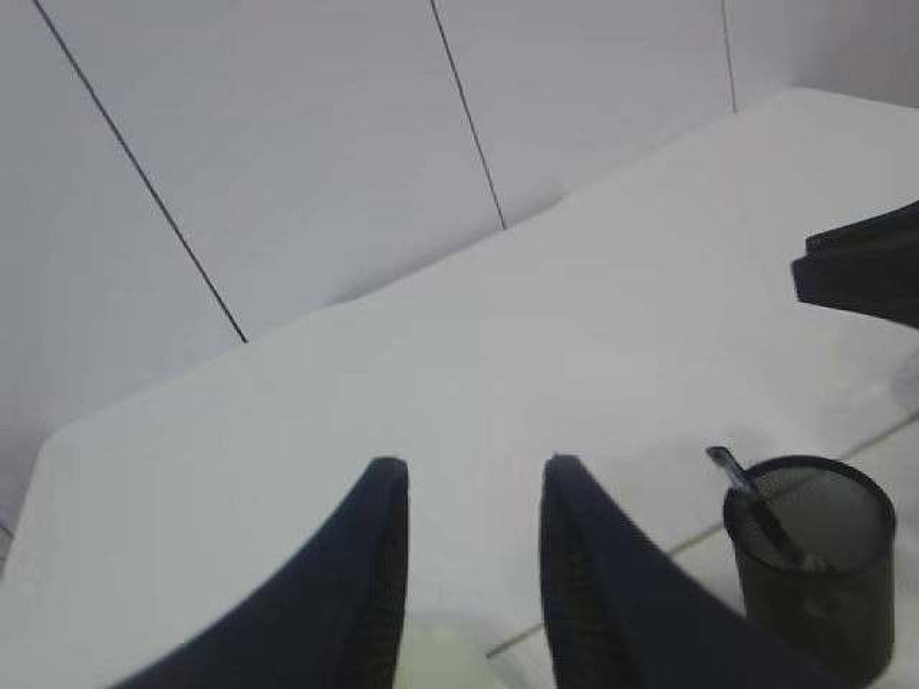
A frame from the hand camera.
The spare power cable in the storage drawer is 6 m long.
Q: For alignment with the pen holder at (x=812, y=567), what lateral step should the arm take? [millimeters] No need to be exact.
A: right: 188
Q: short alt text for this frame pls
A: Gripper over a white table
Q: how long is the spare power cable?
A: 6 m
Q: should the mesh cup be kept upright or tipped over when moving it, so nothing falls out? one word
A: Upright
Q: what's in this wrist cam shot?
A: A white tabletop against a pale panelled wall, with a black mesh cup holding a dark pen-like item at lower right, two dark gripper fingers at the bottom and a dark object at the right edge.
